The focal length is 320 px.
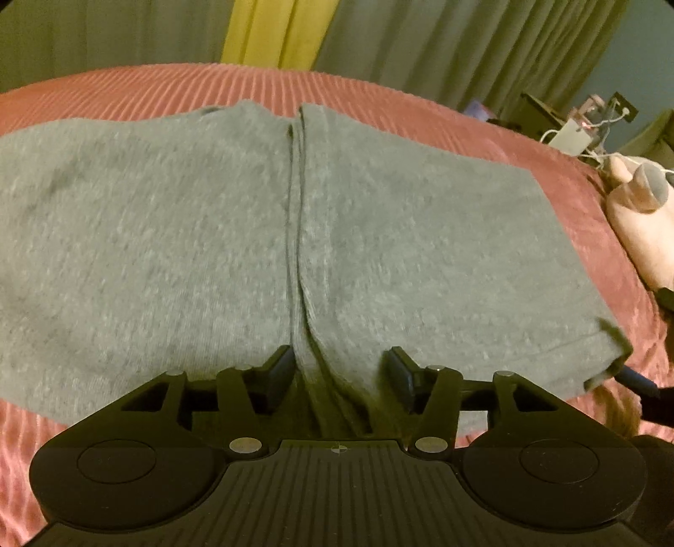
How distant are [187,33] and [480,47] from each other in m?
1.157

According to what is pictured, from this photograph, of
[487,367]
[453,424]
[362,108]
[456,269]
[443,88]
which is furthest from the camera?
[443,88]

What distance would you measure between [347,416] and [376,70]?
1.279 m

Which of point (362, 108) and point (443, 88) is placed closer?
point (362, 108)

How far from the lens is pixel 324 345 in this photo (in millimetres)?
139

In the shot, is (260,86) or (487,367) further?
(260,86)

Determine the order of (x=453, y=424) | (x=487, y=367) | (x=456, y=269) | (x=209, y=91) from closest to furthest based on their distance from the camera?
(x=453, y=424)
(x=487, y=367)
(x=456, y=269)
(x=209, y=91)

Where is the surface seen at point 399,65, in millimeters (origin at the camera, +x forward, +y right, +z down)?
(1053, 249, -846)

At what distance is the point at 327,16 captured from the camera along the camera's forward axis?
2.704ft

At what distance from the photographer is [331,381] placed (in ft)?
0.443

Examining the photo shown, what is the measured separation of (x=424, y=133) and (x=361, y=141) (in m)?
0.174

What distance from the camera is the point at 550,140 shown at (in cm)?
109.7

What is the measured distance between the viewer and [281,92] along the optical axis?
1.110ft

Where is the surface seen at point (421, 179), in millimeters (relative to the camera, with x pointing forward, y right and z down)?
(247, 70, -80)

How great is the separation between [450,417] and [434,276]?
5.15 inches

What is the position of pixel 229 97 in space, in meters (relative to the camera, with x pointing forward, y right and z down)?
(0.306, -0.123, -0.205)

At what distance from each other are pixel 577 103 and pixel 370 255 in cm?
197.6

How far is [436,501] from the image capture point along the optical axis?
4.4 centimetres

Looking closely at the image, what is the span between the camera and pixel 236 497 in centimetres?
4.5

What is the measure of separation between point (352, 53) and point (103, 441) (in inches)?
50.15

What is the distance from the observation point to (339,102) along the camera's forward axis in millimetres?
350

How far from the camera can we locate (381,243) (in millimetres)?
191

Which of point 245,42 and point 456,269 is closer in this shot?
point 456,269
